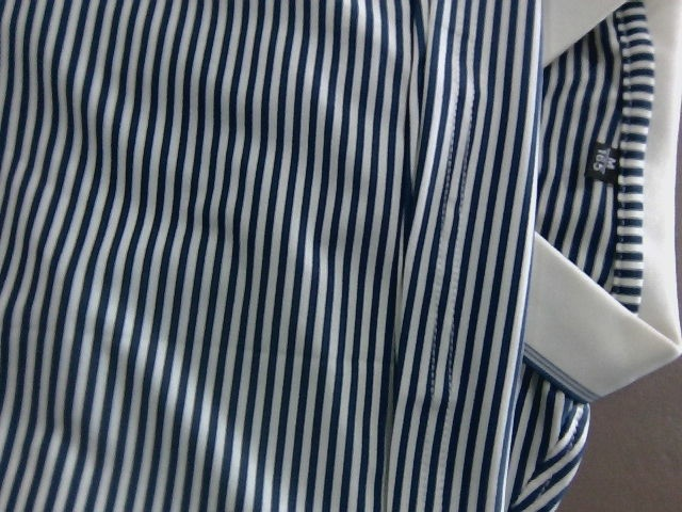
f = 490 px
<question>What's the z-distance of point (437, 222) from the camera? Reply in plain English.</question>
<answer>I'd estimate 18.2 centimeters.</answer>
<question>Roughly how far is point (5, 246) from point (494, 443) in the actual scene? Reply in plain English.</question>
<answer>Around 18.7 centimeters.</answer>
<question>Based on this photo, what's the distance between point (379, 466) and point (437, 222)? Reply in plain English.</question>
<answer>I'd say 9.1 centimeters.</answer>
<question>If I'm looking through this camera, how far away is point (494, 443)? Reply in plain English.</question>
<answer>Looks like 17.7 centimeters.</answer>
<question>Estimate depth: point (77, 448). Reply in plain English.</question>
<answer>Point (77, 448) sits about 16.8 centimeters away.</answer>
